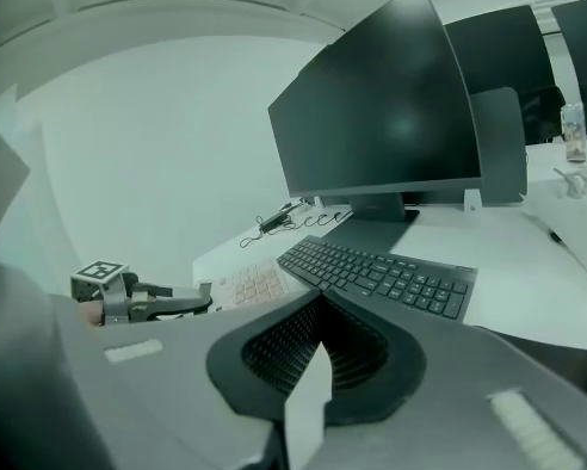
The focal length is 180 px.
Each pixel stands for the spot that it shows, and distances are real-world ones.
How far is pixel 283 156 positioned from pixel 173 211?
41.10 inches

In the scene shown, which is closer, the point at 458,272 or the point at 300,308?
the point at 300,308

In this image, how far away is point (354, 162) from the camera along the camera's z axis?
314mm

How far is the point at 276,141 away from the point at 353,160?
32.3 cm

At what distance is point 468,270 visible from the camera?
17.5 cm

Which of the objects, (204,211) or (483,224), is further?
(204,211)

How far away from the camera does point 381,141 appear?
24.7 centimetres

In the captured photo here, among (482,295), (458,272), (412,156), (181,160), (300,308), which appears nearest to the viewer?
(300,308)

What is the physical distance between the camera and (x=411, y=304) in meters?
0.195

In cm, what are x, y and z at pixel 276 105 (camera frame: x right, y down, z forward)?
(-6.6, -37.9, 45.7)

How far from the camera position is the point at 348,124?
28.4cm

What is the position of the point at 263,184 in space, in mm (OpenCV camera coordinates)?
(-255, -406, 1439)

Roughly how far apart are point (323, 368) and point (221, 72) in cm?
187.8

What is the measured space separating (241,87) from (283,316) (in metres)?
1.764

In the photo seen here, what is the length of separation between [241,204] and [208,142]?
533mm

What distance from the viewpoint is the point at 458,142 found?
151 millimetres

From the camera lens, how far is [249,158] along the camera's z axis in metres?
1.361

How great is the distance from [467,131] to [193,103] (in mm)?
1628

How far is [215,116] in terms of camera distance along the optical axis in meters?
1.191

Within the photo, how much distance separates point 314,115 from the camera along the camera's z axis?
0.347 m

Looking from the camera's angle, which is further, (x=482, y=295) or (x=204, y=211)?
(x=204, y=211)

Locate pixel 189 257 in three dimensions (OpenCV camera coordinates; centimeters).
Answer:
(-75.7, 17.4, 127.5)

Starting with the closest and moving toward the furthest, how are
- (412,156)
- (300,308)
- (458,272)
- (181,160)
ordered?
(300,308), (458,272), (412,156), (181,160)
